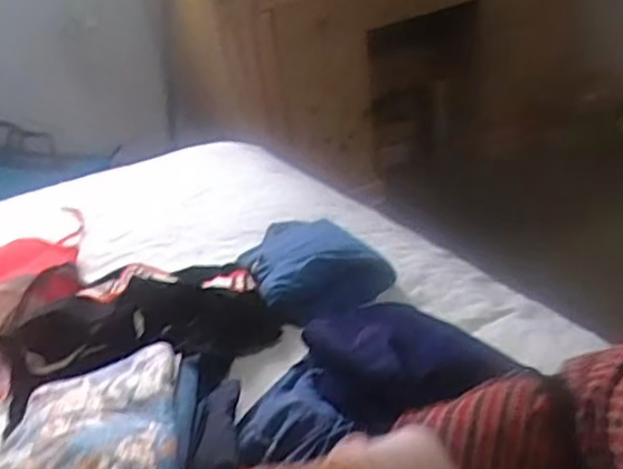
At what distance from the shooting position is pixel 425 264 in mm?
1144

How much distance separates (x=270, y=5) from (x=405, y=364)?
1.71 metres

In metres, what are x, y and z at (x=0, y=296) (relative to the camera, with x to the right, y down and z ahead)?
(-0.451, 0.089, 1.007)

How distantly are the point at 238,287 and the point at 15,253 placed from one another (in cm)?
47.6

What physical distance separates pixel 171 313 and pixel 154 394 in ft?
0.93

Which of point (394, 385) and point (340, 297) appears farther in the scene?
point (340, 297)

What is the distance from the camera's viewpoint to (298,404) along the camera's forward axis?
2.345 feet

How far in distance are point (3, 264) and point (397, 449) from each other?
1.08m

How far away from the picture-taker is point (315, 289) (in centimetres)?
98.7

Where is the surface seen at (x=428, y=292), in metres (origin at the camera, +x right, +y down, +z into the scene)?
(0.183, 0.091, 1.072)

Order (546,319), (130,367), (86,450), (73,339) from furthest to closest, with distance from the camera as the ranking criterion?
(546,319) > (73,339) > (130,367) > (86,450)

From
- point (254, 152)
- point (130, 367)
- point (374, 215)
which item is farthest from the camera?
point (254, 152)

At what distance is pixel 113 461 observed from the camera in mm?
582

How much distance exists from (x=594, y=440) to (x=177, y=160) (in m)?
1.59

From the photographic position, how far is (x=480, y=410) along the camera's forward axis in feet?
1.20

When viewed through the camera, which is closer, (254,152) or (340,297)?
(340,297)

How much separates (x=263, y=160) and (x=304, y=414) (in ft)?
3.85

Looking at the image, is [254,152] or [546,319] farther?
[254,152]

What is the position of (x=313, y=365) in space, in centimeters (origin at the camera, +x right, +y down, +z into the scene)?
(0.3, 15.3, 80.7)

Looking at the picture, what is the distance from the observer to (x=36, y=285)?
3.529 feet

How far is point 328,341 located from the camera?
73.9 centimetres

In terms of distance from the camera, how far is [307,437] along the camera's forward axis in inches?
26.99

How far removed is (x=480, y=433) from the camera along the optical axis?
35.1cm
